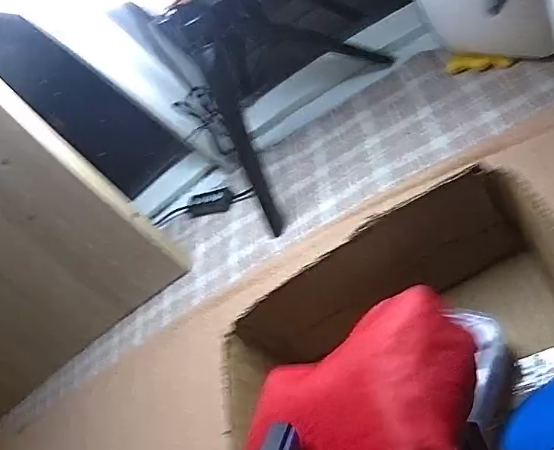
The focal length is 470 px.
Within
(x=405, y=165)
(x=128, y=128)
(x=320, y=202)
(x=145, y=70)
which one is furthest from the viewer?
(x=128, y=128)

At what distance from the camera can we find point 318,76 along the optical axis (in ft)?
1.51

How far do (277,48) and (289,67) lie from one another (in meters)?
0.03

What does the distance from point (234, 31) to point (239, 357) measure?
0.25 m

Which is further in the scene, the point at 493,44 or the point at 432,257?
the point at 493,44

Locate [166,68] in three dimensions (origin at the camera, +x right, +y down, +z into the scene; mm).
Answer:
(-111, -154, 434)

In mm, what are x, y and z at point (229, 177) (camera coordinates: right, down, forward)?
(-51, -50, 493)

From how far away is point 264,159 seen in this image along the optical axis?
46.3 centimetres

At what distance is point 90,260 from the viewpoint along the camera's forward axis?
1.482 feet

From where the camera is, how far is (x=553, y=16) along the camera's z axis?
0.662 ft

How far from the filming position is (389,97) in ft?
1.28

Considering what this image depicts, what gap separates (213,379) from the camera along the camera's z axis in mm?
343

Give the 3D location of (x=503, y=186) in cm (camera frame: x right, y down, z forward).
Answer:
(10.2, -2.1, 19.8)

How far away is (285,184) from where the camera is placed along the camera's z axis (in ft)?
1.37

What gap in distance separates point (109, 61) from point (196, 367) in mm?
286

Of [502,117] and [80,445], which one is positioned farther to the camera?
[80,445]

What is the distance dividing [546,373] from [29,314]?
0.55 m

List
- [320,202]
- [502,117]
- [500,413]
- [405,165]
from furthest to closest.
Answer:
[320,202] > [405,165] > [502,117] > [500,413]

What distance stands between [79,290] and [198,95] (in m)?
0.24

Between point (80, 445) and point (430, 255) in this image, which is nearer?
point (430, 255)

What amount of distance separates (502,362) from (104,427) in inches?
15.65

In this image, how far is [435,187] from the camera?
0.21 metres

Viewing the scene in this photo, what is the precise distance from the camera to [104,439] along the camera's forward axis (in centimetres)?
41.4
